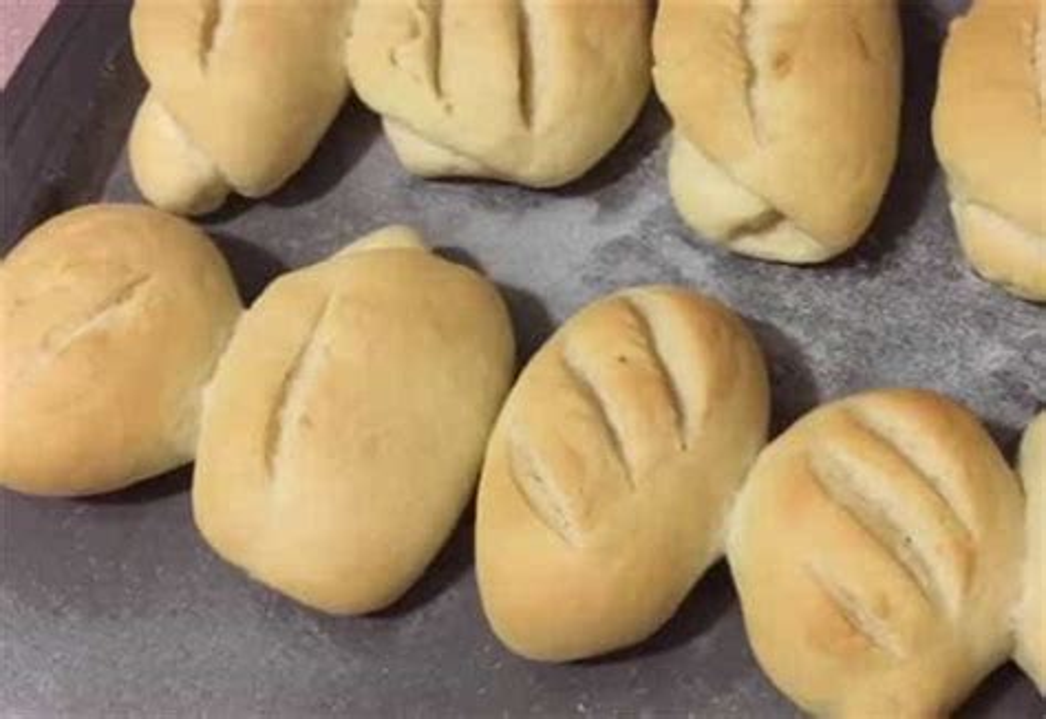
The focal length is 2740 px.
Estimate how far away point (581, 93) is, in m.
0.787
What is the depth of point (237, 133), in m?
0.796
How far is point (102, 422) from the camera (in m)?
0.761
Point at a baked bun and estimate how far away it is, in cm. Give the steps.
Position in the image: (351, 422)
Edge pixels: (272, 585), (431, 254)
Size in the image = √((431 - 272)² + (585 - 254)²) = 367 px
Real size ≈ 10.0 cm
Depth = focal length · real size / size in the image = 2740 · 10.0 / 367 = 74.7 cm
